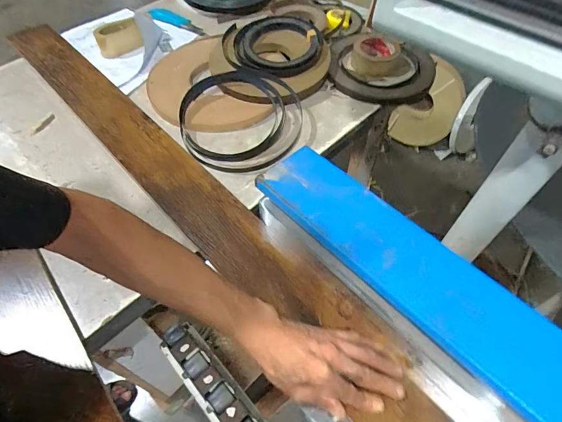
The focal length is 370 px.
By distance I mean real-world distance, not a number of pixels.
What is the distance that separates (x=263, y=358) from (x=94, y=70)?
71.0 centimetres

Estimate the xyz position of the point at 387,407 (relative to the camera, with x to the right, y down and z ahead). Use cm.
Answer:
(11.7, 21.7, 40.7)

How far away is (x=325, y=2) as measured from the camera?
0.967 metres

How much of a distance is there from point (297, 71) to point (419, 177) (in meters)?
1.375

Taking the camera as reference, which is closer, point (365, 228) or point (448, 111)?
point (365, 228)

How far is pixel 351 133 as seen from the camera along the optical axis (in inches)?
28.96

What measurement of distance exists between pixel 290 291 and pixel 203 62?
22.33 inches

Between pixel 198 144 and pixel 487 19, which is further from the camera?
pixel 198 144

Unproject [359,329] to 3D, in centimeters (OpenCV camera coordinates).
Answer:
(9.7, 14.6, 45.4)

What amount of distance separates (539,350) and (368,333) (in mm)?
172

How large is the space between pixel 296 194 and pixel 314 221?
4.8cm

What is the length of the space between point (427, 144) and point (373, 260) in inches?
64.47

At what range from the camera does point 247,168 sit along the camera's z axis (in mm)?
655

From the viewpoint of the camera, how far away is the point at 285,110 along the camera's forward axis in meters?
0.750

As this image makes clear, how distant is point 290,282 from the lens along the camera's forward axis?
19.78 inches

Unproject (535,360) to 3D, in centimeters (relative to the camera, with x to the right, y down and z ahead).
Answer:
(24.9, 14.6, 36.1)

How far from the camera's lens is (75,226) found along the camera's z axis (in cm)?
35.7

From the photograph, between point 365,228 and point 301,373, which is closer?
point 301,373

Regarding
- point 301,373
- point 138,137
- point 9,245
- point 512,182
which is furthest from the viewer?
point 138,137

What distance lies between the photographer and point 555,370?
1.162ft

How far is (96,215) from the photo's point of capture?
37.2cm

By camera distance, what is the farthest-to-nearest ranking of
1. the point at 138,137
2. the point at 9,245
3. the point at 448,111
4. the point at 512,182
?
the point at 448,111, the point at 138,137, the point at 512,182, the point at 9,245

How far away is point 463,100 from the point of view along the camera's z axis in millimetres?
1745
